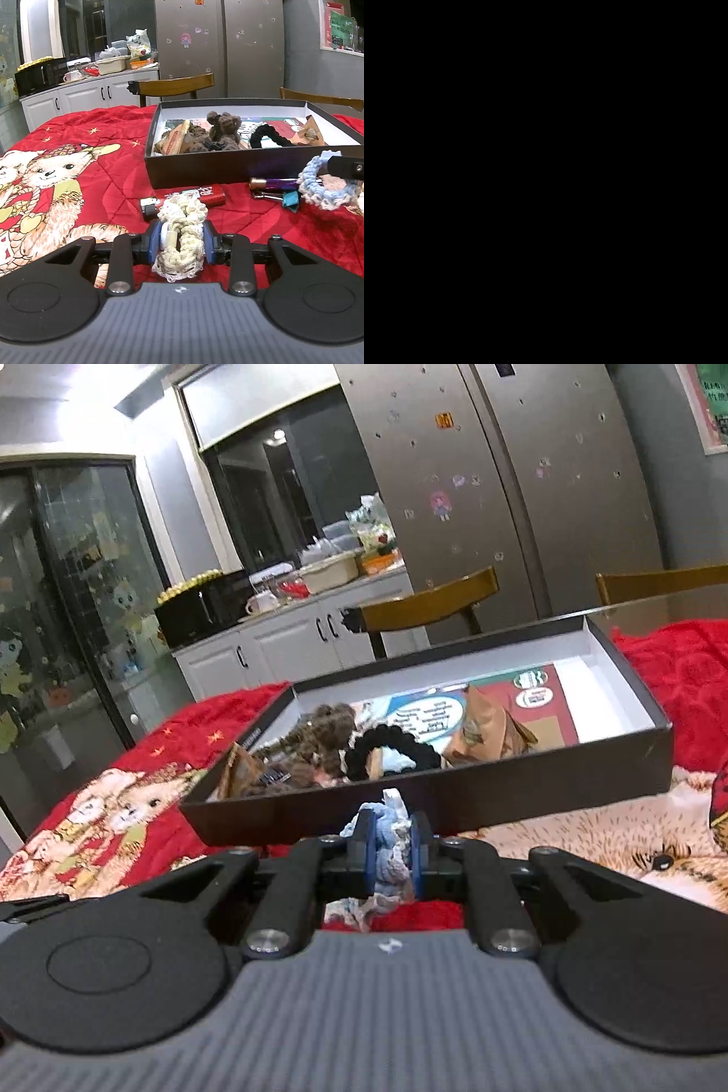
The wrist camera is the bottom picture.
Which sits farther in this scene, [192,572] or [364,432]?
[192,572]

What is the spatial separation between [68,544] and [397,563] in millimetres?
1716

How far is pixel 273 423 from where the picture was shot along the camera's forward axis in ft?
6.224

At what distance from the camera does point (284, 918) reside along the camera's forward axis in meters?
0.065

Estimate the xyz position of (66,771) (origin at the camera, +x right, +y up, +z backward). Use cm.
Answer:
(-136.4, -20.3, -155.1)

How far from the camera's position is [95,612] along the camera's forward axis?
1.801 metres

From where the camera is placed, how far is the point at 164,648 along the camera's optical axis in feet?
7.463

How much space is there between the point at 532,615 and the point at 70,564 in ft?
7.098

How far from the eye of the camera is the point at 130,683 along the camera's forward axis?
2047 millimetres

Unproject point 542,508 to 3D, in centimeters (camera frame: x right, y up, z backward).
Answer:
(58.3, 73.4, -116.5)

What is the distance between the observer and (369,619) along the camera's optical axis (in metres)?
1.191

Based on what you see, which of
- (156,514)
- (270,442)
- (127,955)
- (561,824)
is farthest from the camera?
(156,514)

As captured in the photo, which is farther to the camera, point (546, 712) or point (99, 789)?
point (99, 789)

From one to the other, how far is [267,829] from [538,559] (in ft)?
4.412

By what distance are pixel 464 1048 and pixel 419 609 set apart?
3.890 feet

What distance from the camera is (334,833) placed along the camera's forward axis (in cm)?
25.3

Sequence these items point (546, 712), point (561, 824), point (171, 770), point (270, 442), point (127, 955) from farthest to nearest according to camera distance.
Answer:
point (270, 442) → point (171, 770) → point (546, 712) → point (561, 824) → point (127, 955)

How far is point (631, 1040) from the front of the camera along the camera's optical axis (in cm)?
3.0

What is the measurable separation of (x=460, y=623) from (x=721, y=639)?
117.1 cm

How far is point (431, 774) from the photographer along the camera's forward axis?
21.2cm

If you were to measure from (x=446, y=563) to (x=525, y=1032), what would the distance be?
1448mm

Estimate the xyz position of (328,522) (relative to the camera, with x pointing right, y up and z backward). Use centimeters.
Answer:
(-21.0, 112.9, -212.0)

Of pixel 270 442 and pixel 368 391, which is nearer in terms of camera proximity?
pixel 368 391
